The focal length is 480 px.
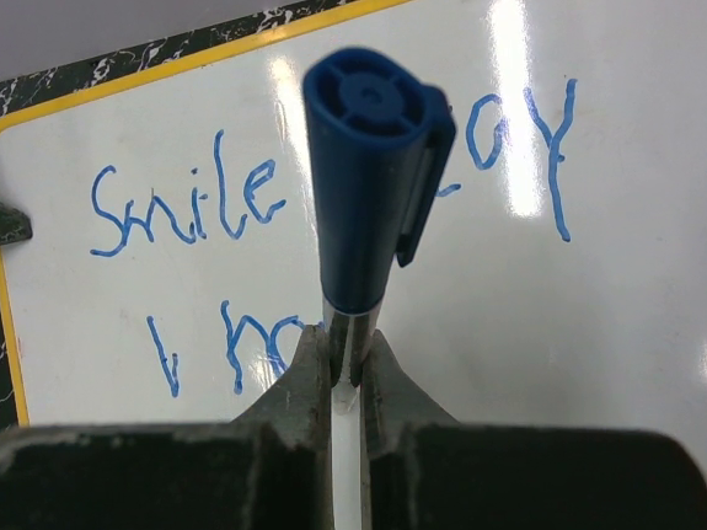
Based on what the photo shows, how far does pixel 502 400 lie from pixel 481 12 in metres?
0.139

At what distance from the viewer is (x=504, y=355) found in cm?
17.1

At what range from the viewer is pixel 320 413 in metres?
0.088

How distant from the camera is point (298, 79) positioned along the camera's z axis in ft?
0.643

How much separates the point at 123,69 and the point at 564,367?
0.615 m

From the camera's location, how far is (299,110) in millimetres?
196

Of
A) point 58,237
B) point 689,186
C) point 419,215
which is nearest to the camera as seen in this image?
point 419,215

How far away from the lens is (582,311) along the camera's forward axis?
16.3cm

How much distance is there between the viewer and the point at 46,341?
9.45 inches

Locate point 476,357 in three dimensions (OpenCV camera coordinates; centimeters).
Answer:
(4.5, 3.4, 17.4)

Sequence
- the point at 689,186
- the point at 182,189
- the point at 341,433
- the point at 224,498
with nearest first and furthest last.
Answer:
the point at 224,498, the point at 689,186, the point at 341,433, the point at 182,189

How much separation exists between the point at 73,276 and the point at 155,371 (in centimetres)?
6.5

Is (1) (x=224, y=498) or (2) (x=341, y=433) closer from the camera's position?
(1) (x=224, y=498)

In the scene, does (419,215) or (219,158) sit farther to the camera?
(219,158)

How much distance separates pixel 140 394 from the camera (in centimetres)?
22.2

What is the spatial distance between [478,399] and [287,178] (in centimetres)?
11.4

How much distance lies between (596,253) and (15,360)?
277 millimetres

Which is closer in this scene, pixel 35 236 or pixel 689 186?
pixel 689 186

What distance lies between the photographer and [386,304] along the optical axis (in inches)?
7.29

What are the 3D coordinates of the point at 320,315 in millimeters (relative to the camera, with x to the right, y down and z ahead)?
(-13, 20, 194)

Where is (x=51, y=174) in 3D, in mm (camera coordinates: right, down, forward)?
(-148, -44, 235)

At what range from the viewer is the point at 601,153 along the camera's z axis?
0.162m

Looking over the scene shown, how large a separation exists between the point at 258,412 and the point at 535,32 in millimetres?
158
